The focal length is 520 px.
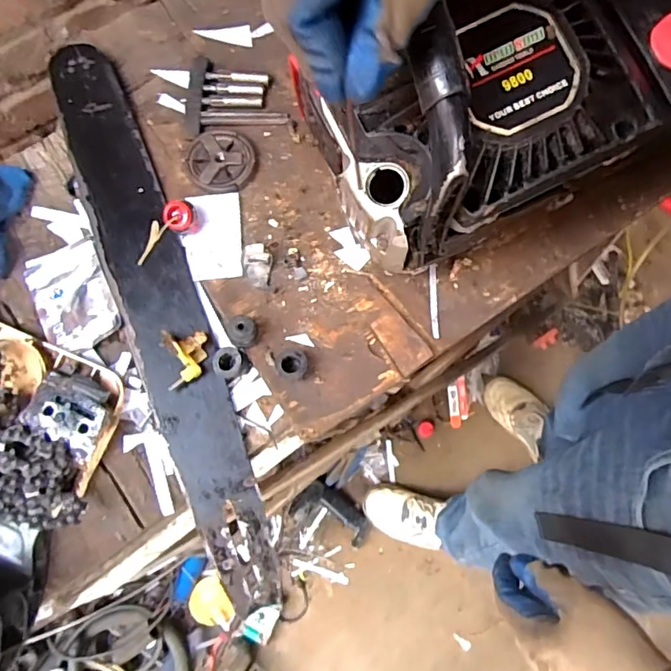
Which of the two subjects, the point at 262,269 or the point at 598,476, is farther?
the point at 598,476

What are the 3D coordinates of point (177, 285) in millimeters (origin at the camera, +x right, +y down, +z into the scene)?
(-138, -44, 457)

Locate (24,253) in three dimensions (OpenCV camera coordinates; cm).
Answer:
(-28.7, -7.6, 48.2)

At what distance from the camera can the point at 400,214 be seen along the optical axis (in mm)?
339

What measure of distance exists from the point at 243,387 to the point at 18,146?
610 millimetres

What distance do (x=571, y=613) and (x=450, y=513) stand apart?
2.173 ft

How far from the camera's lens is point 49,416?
1.345 ft

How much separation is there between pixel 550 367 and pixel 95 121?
3.590 ft

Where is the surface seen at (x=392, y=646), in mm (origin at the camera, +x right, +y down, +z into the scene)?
(121, 658, 1104)

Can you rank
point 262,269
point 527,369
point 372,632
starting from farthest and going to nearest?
point 527,369
point 372,632
point 262,269

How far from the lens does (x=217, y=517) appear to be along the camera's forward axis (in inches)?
16.10

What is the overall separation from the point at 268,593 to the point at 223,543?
5.1cm

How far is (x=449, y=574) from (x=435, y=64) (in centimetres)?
113.0

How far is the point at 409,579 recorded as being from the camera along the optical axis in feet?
3.777

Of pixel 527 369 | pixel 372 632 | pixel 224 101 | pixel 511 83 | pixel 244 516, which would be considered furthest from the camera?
pixel 527 369

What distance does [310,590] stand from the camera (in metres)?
1.137

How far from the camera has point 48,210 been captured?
0.478 m

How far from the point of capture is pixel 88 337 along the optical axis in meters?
0.447

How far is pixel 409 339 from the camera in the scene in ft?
1.419

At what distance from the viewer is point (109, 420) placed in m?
0.413

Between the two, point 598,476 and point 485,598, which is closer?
point 598,476

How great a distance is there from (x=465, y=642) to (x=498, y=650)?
70 mm

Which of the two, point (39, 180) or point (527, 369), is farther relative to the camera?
point (527, 369)
